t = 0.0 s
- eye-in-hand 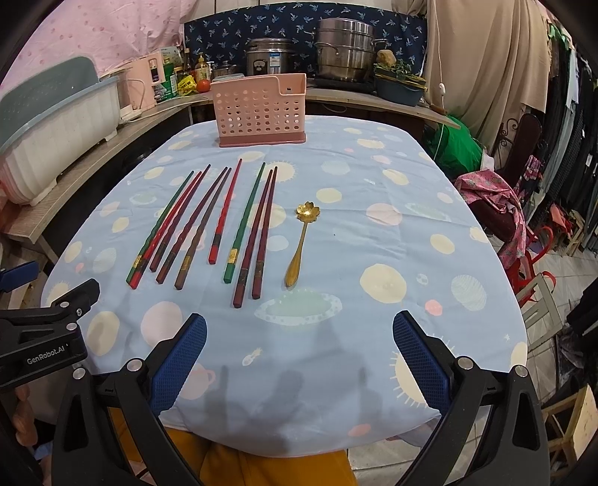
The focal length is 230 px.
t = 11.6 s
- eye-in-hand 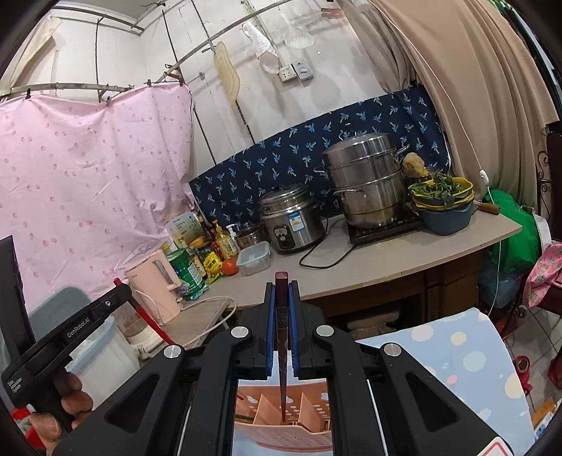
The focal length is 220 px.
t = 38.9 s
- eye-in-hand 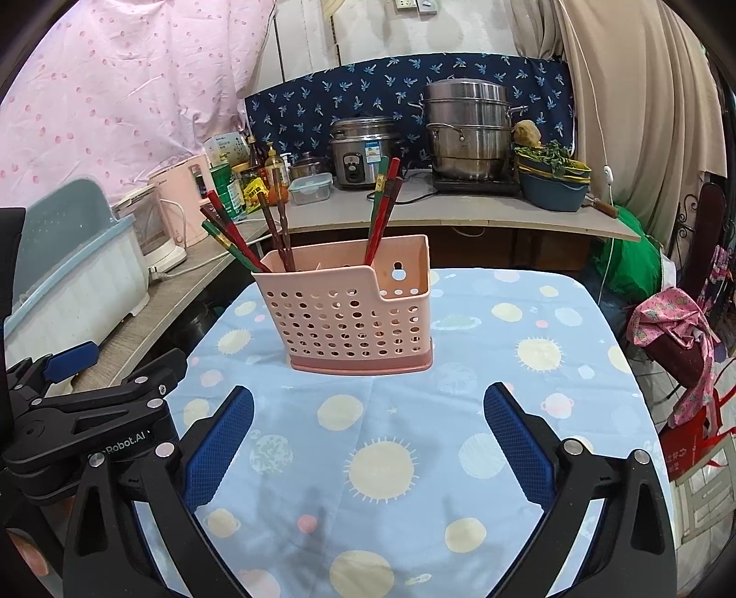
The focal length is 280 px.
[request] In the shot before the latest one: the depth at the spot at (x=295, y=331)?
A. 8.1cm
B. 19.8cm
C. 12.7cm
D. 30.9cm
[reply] A.
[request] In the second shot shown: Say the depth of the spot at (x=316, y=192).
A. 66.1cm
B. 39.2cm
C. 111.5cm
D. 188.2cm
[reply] C.
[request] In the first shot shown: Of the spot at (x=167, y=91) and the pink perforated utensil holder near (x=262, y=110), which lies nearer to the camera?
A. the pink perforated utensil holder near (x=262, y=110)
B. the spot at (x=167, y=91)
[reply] A.
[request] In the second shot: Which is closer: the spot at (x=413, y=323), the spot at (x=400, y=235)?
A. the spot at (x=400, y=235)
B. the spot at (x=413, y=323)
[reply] A.
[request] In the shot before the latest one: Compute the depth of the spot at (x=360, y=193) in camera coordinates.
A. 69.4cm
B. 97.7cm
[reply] A.
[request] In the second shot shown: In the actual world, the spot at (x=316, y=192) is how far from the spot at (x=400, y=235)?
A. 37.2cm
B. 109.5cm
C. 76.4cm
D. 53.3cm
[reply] D.
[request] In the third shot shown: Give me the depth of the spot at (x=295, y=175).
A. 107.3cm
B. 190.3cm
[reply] A.
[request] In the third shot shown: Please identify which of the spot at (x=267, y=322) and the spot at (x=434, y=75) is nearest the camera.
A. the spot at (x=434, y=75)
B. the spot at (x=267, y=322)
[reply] B.
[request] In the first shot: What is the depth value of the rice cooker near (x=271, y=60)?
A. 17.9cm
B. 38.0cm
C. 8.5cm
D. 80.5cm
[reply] D.
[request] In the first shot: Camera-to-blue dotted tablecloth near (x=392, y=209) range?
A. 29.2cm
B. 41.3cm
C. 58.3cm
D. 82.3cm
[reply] A.
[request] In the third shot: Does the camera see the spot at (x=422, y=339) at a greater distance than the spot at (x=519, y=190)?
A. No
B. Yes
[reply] A.
